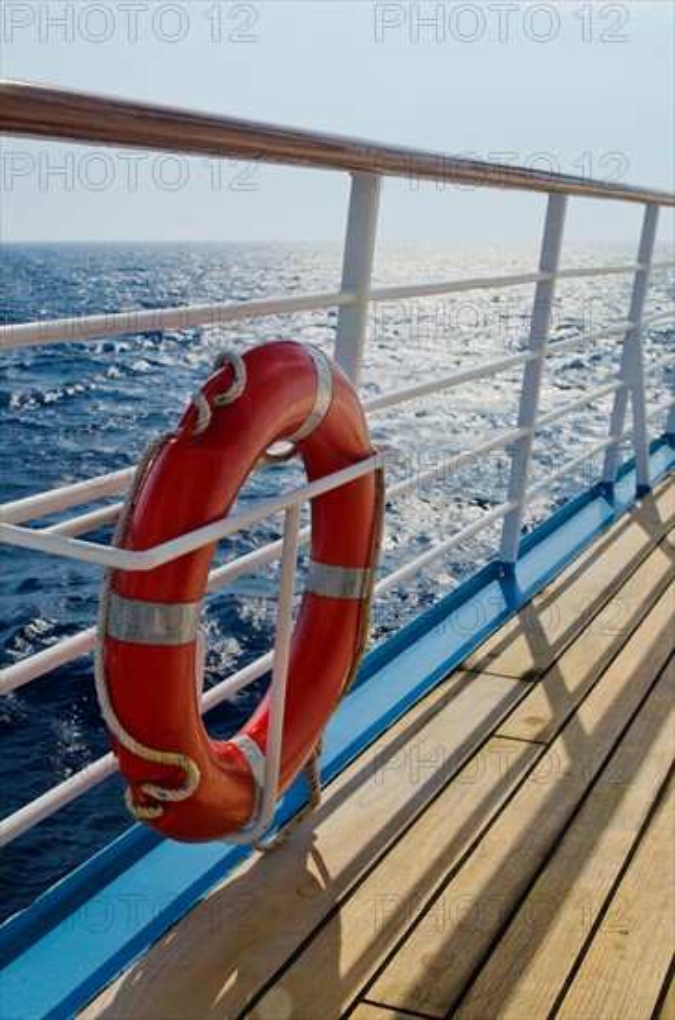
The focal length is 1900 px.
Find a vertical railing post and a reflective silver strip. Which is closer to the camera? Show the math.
Vertical railing post: pixel (533, 373), depth ≈ 484.0 cm
Reflective silver strip: pixel (152, 622), depth ≈ 287.2 cm
Compare the depths: 287.2 < 484.0
Answer: reflective silver strip
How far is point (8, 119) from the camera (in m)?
2.432
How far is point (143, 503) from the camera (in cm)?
284.4
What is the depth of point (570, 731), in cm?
398.8
